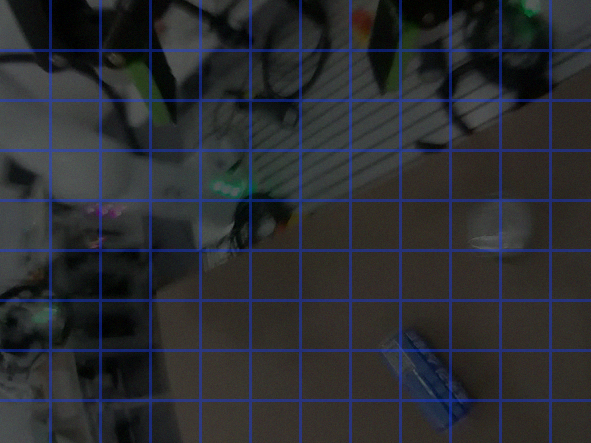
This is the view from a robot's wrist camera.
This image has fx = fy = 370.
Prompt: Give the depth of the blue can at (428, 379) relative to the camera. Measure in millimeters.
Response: I'd say 355 millimeters.

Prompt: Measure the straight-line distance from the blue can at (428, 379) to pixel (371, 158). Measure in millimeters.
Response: That's roughly 404 millimeters.

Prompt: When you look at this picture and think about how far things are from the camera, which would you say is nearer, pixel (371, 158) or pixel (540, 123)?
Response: Pixel (540, 123) sits closer.

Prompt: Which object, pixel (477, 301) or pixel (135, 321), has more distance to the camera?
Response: Probably pixel (135, 321).

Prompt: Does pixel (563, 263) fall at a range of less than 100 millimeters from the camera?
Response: No

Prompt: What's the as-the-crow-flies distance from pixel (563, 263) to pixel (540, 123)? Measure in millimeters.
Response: I get 159 millimeters.

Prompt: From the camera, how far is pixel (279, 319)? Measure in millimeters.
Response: Somewhere near 559 millimeters.

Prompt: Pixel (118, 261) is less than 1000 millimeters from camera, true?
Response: No

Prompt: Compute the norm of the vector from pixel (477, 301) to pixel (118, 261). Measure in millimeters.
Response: Straight line: 2574 millimeters.

